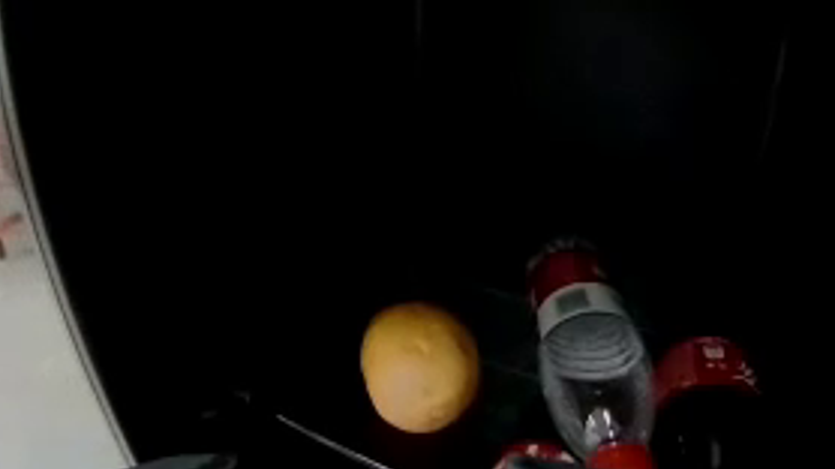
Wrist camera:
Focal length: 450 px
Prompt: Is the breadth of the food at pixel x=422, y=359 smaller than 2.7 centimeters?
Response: No.

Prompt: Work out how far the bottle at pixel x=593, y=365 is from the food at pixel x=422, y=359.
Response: 11.0 centimeters.

